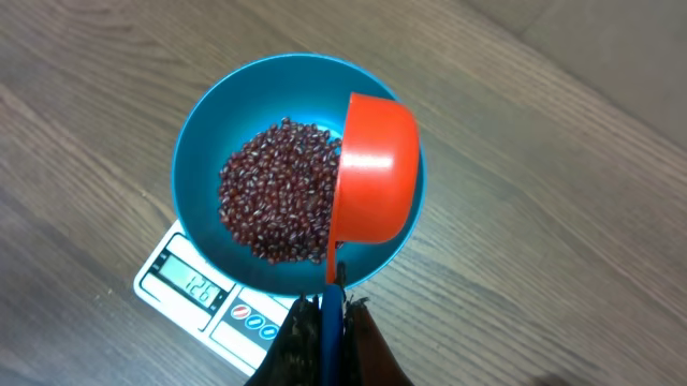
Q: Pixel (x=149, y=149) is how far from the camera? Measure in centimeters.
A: 32.6
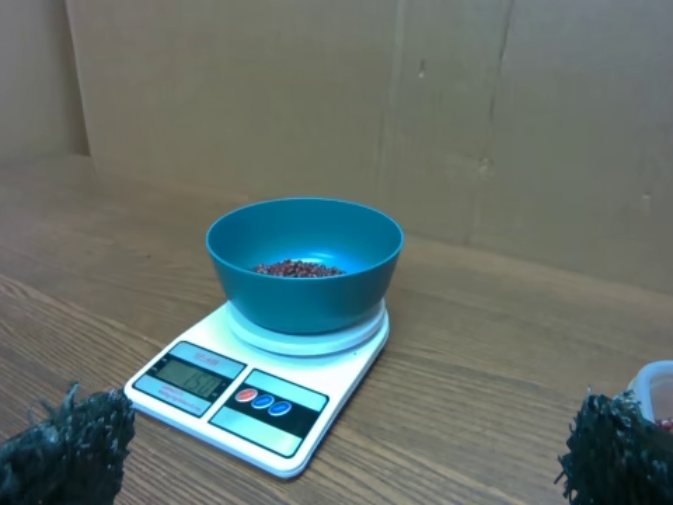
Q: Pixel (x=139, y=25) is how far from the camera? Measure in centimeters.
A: 78.6
